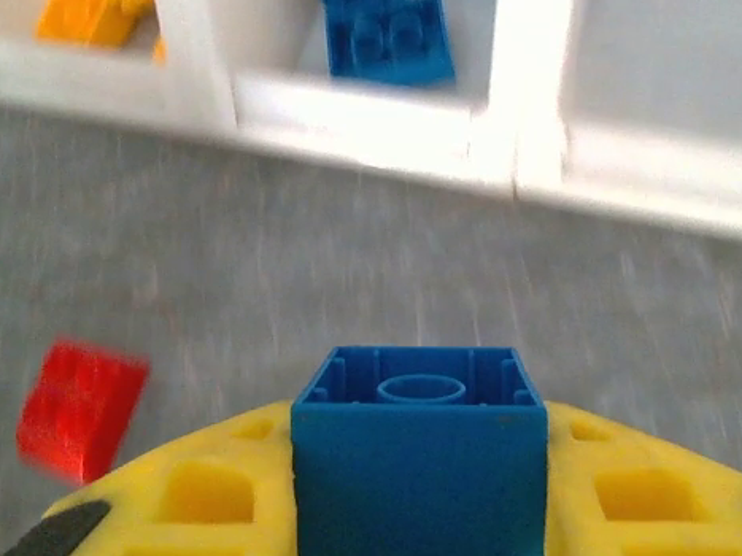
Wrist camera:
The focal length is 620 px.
A grasp on the red lego at (81,409) requires a jaw opening of about 36 mm.
The red lego at (81,409) has a depth from the camera of 223 mm.
The photo places the blue lego at (420,463) at a depth of 71 mm.
The distance from the camera to the white bins is 216 mm.
